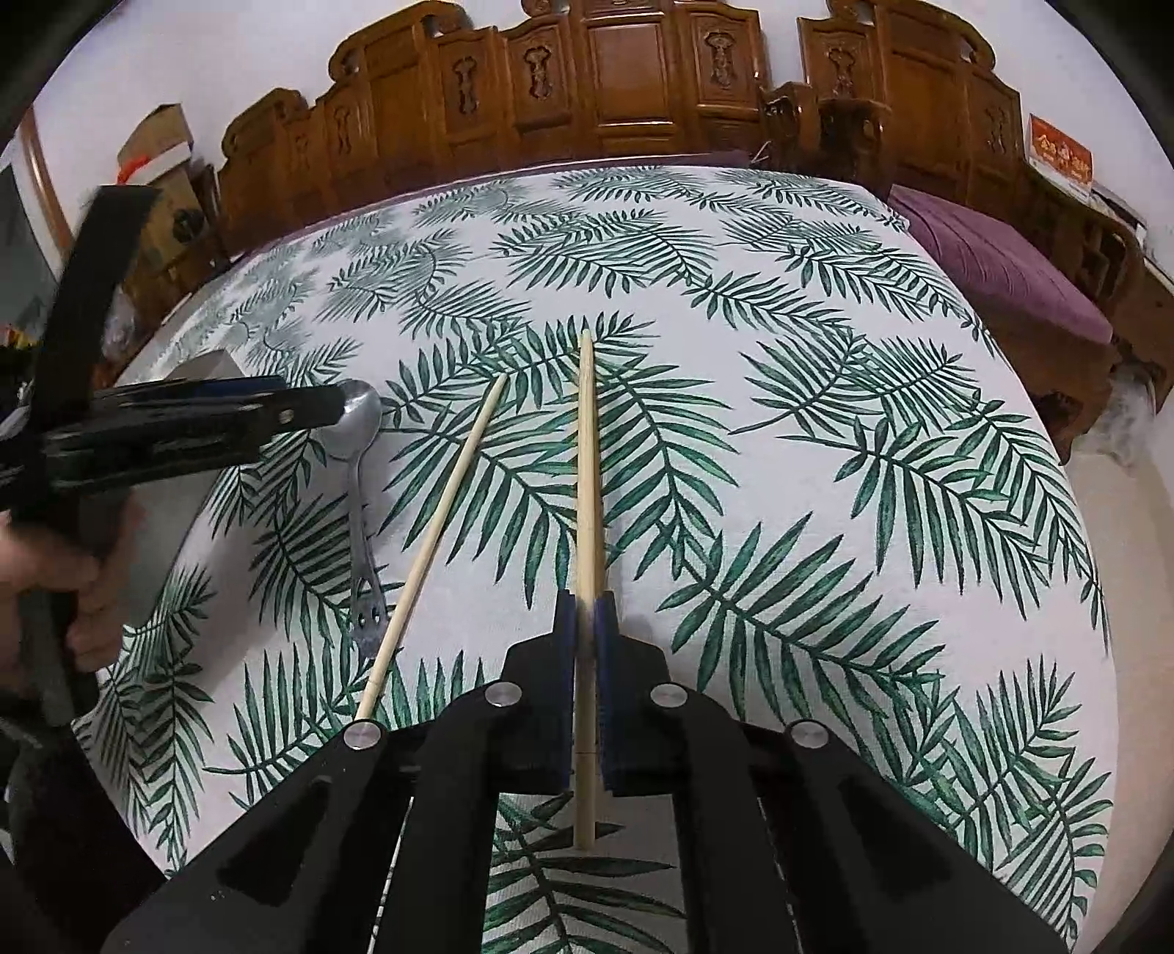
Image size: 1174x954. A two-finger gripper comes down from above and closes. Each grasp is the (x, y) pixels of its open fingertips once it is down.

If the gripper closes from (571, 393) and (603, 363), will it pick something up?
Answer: No

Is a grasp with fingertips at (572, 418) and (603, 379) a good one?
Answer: No

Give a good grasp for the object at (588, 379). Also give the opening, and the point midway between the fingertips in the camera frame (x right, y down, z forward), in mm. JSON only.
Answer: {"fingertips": [[559, 385], [616, 378]], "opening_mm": 29, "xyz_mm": [2, -57, 224]}

